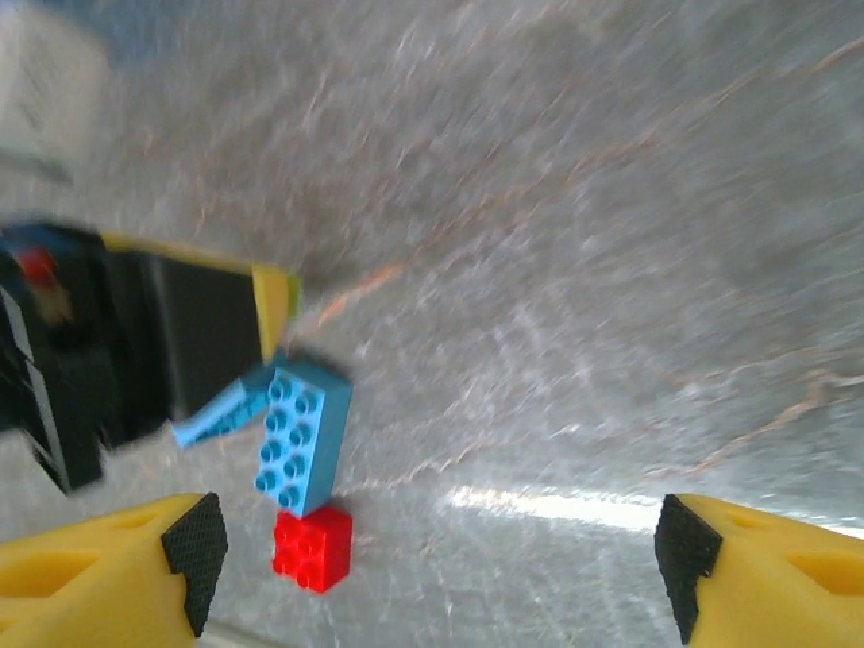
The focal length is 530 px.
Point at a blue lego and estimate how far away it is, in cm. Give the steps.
Location: (311, 398)
Edges: (288, 509), (315, 364)
Size in pixels = √((315 - 288)² + (509 - 364)²) = 147 px
Real size ≈ 6.7 cm
Distance from the camera = focal length × real size / size in pixels = 530 × 6.7 / 147 = 24.2 cm
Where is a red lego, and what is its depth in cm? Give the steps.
Location: (313, 546)
Edges: (310, 588), (314, 513)
Size in pixels = √((314 - 310)² + (588 - 513)²) = 75 px
Real size ≈ 3.4 cm
Distance from the camera = focal length × real size / size in pixels = 530 × 3.4 / 75 = 24.0 cm
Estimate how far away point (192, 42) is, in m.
0.288
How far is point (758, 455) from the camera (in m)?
0.163
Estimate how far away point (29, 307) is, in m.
0.131
